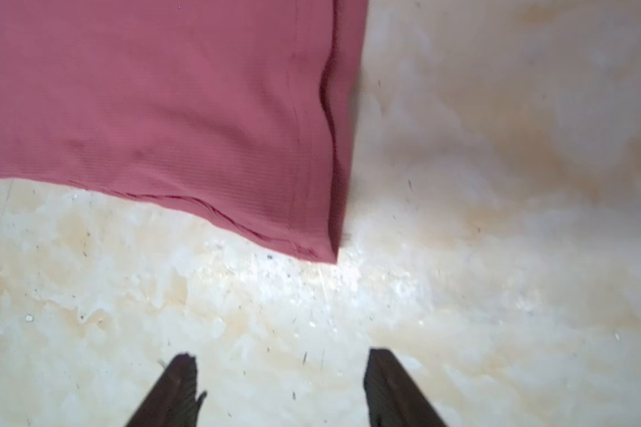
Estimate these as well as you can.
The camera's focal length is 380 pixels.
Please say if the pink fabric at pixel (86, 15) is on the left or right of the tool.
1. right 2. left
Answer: 2
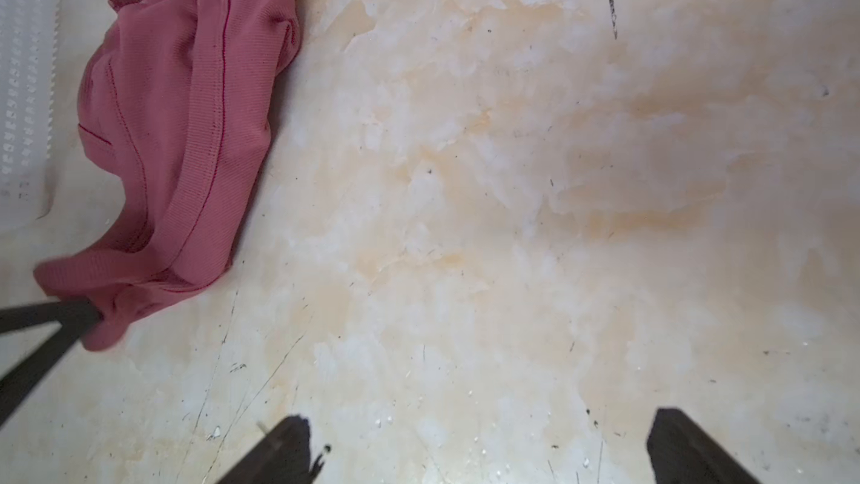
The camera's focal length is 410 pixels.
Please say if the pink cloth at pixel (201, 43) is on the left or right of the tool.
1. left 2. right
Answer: 1
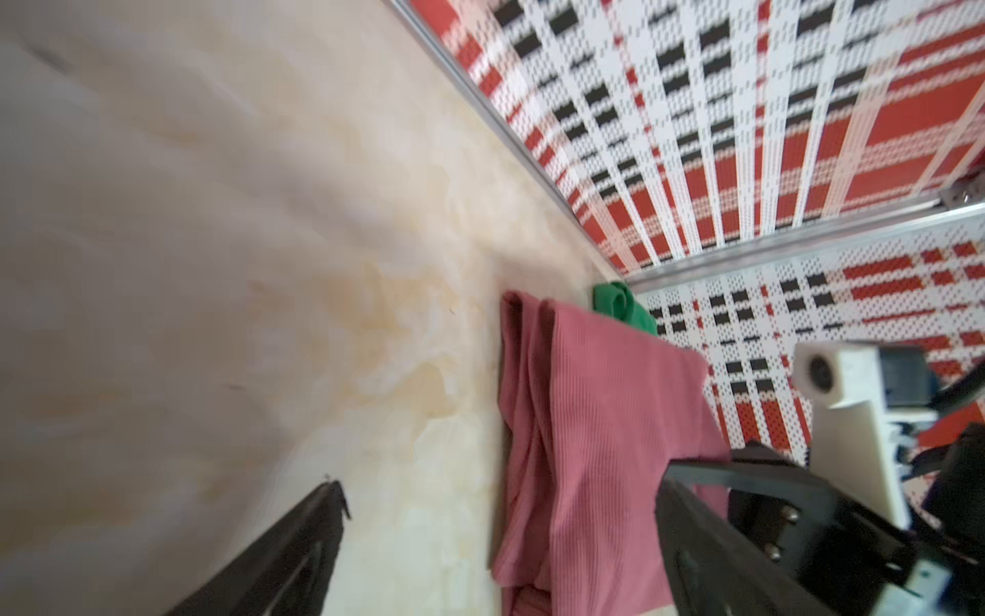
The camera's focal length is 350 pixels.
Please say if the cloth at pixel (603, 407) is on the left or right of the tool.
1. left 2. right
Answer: 2
